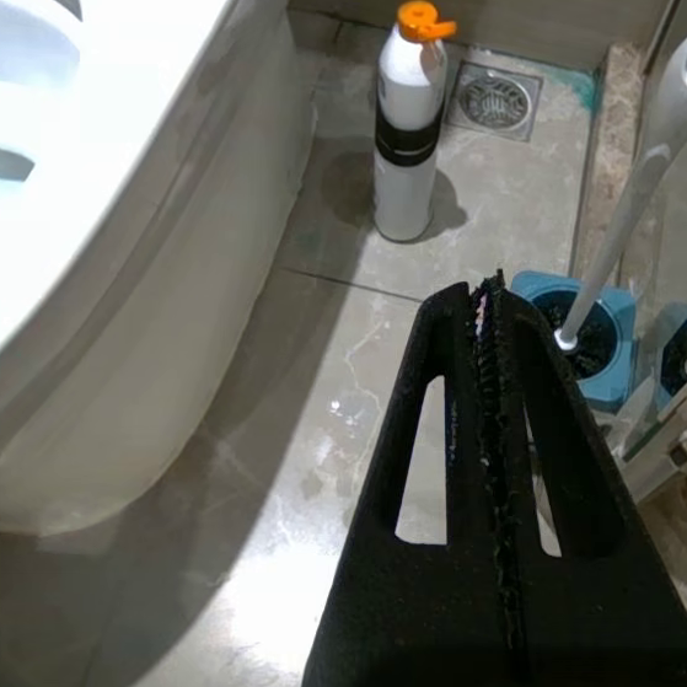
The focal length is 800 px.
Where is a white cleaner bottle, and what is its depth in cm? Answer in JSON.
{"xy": [413, 62], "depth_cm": 61.8}
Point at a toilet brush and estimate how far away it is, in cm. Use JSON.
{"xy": [588, 310], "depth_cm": 55.7}
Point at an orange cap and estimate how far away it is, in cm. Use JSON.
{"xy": [419, 12], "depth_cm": 60.4}
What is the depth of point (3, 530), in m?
0.68
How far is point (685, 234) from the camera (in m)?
0.81
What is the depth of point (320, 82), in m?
0.90
